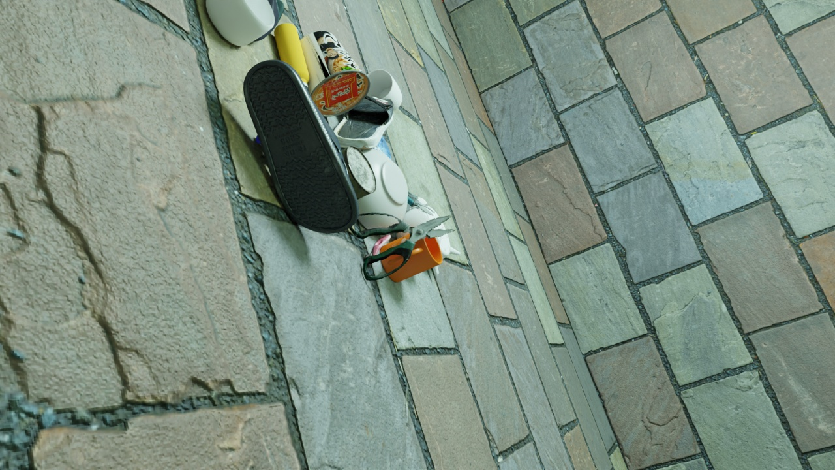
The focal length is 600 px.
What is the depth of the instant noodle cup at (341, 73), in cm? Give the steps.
Opposite edges: (301, 40), (355, 106)
Physical size: about 16.2 cm
Apparent size = sqrt((355 - 301)^2 + (106 - 40)^2) = 85 px
Depth = focal length * physical size / apparent size = 600 * 16.2 / 85 = 114.4 cm
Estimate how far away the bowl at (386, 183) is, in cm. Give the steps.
Opposite edges: (376, 148), (373, 228)
Physical size: about 15.6 cm
Apparent size = sqrt((376 - 373)^2 + (228 - 148)^2) = 80 px
Depth = focal length * physical size / apparent size = 600 * 15.6 / 80 = 117.0 cm
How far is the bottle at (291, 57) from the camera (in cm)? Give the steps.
Opposite edges: (288, 23), (305, 83)
Physical size: about 11.3 cm
Apparent size = sqrt((305 - 288)^2 + (83 - 23)^2) = 62 px
Depth = focal length * physical size / apparent size = 600 * 11.3 / 62 = 109.4 cm
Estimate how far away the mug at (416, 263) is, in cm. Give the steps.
Opposite edges: (382, 267), (438, 243)
Physical size: about 11.6 cm
Apparent size = sqrt((438 - 382)^2 + (267 - 243)^2) = 61 px
Depth = focal length * physical size / apparent size = 600 * 11.6 / 61 = 114.1 cm
